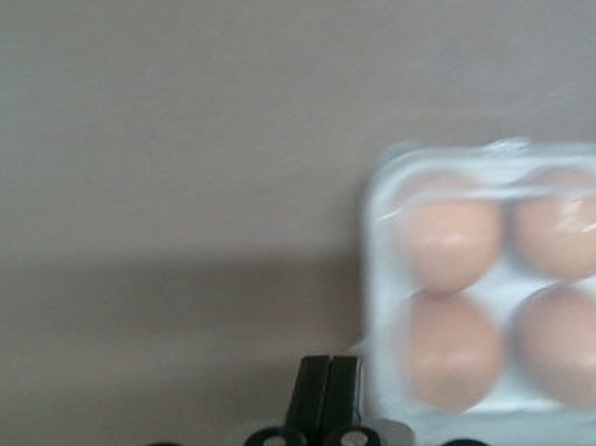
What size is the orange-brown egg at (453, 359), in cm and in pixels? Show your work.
Real size ≈ 3.8 cm
Edges: (451, 411), (457, 295)
Size in the image = √((457 - 451)² + (411 - 295)²) = 116 px
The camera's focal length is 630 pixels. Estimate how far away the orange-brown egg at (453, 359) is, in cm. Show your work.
Depth = focal length × real size / size in the image = 630 × 3.8 / 116 = 20.6 cm
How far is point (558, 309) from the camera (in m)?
0.213
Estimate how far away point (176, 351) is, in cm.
26.4
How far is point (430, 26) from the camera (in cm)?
26.2
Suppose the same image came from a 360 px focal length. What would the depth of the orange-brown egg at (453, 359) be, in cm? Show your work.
Depth = focal length × real size / size in the image = 360 × 3.8 / 116 = 11.8 cm
